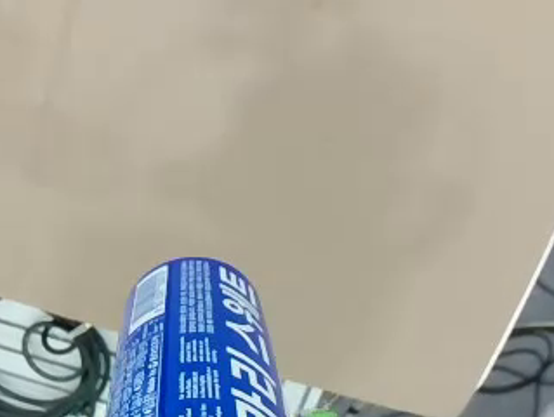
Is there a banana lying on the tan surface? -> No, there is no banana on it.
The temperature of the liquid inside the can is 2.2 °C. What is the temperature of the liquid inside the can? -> 2.2 °C
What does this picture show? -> A blue can with white Korean lettering is seen against a plain tan surface, with dark coiled cables visible near the lower corners.
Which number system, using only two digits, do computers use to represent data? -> Binary
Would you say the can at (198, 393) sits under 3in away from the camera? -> Nope.
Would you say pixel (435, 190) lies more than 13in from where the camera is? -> Yep.
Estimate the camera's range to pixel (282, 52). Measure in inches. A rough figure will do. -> 16in.
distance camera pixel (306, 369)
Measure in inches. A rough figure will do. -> 19in.
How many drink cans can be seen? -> One
